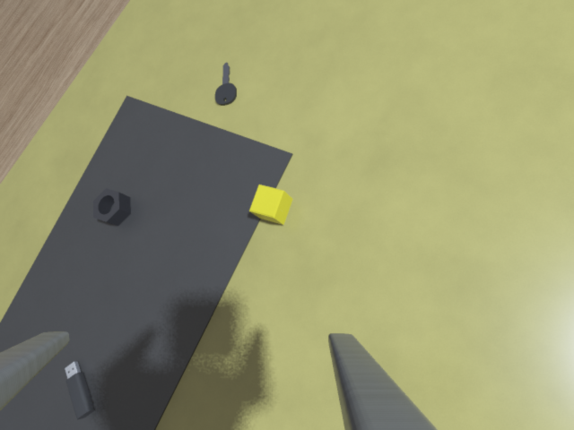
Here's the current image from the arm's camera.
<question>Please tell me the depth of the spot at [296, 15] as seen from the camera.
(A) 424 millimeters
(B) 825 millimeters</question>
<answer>A</answer>
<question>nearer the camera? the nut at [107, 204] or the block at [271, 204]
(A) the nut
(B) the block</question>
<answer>B</answer>
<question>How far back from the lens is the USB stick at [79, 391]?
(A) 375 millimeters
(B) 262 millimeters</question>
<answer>A</answer>
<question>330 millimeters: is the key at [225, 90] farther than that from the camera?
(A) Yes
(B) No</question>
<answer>A</answer>
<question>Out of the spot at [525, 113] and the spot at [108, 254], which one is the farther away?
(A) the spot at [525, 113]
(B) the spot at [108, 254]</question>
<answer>B</answer>
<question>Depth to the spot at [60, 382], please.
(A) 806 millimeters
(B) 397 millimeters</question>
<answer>B</answer>
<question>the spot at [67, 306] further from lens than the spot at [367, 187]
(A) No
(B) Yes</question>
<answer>B</answer>
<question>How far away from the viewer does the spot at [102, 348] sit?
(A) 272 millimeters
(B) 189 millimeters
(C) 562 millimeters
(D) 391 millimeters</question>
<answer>D</answer>
